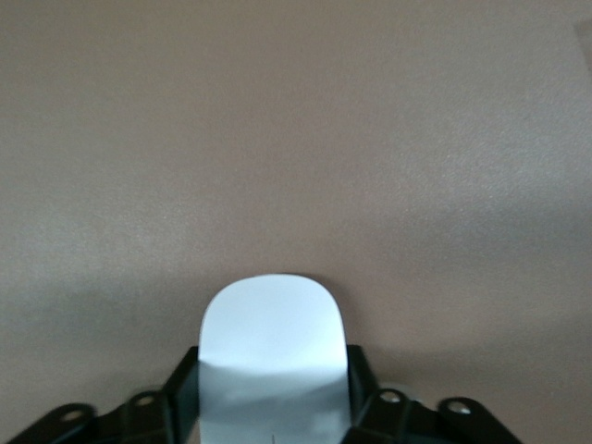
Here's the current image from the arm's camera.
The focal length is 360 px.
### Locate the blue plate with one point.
Not in the image.

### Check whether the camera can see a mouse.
Yes.

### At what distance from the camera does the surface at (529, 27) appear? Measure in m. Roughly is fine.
0.14 meters.

